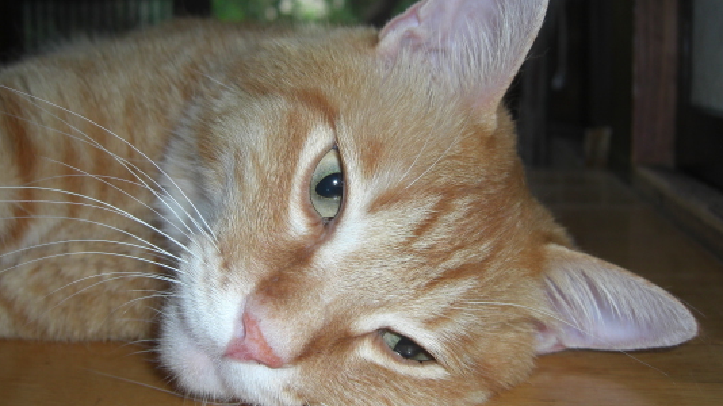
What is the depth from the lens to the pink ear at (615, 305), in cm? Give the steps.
Edges: (538, 326), (698, 325)
Physical size across the line of sight ≈ 4.8 cm
Apparent size = sqrt((698 - 538)^2 + (326 - 325)^2) = 160 px
Focal length ≈ 950 px
Depth = focal length * physical size / apparent size = 950 * 4.8 / 160 = 28.5 cm
